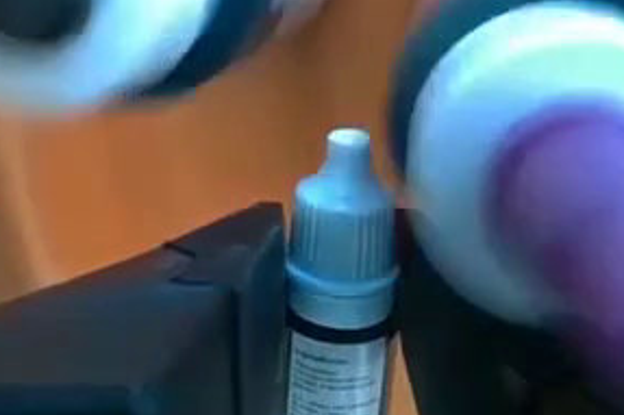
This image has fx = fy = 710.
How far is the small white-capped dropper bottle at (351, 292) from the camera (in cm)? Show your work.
Actual span ≈ 1.4 cm
Edge pixels: (288, 290), (395, 294)
Apparent span = √((395 - 288)² + (294 - 290)²) = 107 px
Depth = focal length · actual span / apparent span = 710 · 1.4 / 107 = 9.3 cm
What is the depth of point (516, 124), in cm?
5.8
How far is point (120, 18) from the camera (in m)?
0.070
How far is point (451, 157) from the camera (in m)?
0.061
